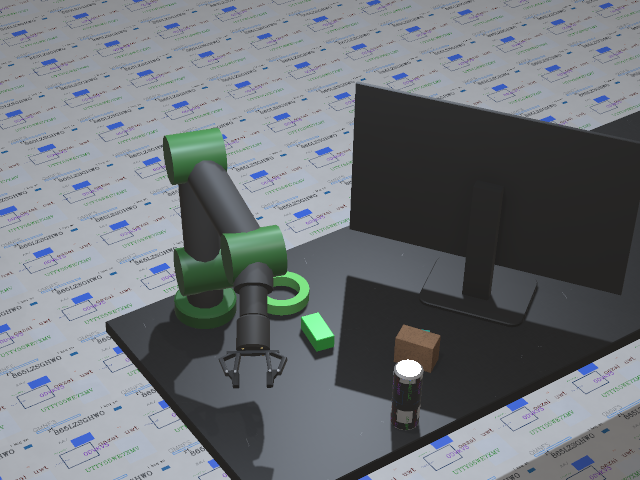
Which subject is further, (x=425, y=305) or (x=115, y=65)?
(x=115, y=65)

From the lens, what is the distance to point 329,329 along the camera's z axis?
2.75 meters

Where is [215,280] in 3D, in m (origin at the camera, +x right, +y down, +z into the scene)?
(-0.205, 0.079, 2.740)

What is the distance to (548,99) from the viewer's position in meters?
4.91

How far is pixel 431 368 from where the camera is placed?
270.0cm

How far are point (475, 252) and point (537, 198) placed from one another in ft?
0.59

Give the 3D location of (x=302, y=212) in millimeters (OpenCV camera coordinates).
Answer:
(-54, -85, 4343)

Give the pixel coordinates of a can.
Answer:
(406,394)

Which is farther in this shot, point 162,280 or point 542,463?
point 162,280

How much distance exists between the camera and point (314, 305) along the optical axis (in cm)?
286.0

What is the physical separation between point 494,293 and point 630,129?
766 millimetres

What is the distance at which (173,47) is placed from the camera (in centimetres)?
514.6

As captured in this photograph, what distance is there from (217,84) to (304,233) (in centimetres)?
92.2

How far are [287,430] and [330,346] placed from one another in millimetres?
243

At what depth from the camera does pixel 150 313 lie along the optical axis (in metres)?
2.83

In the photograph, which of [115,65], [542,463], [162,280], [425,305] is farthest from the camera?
[115,65]

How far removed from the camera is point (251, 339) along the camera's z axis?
98.48 inches

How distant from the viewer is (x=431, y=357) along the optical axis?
8.797ft

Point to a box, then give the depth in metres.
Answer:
(417, 347), 2.682 metres
